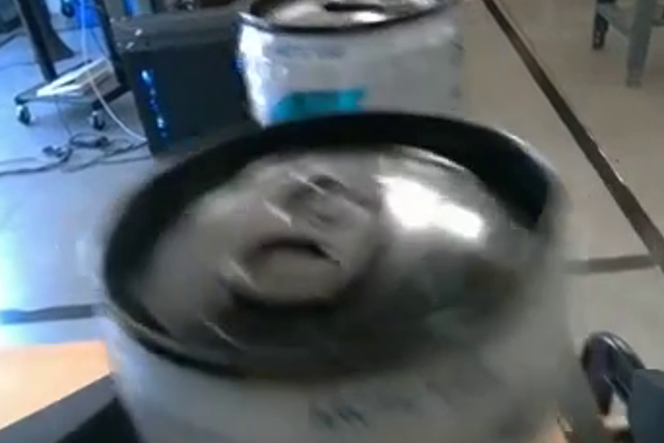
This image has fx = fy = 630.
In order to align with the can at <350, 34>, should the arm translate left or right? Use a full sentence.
The can at <350, 34> is positioned to the gripper's left.
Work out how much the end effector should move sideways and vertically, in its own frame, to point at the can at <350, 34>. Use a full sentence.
To line the gripper up with the can at <350, 34> in its own frame, it should move 11 millimeters left and 59 millimeters up.
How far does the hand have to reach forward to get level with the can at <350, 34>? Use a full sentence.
The approach depth from the fingertips to the can at <350, 34> is about 56 millimeters.
